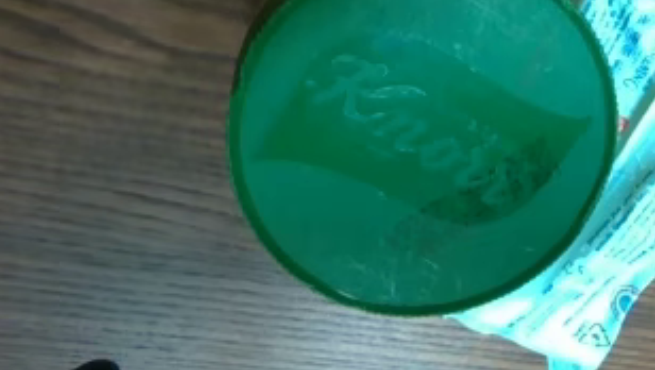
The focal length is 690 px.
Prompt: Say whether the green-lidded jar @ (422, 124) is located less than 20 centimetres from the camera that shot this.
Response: yes

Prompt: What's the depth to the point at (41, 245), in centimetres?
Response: 21.4 centimetres

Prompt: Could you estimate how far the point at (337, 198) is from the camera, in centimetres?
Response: 11.7 centimetres

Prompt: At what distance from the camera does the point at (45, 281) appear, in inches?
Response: 8.6 inches

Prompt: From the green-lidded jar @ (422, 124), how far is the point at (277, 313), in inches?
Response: 4.9 inches

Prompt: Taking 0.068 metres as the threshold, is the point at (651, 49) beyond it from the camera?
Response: yes

